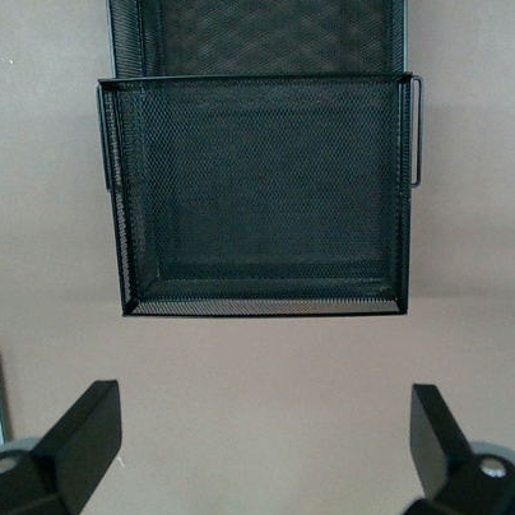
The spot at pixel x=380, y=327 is 0.0 cm above the table.
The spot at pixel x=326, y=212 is 1.6 cm above the table.
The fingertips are 40.1 cm off the table.
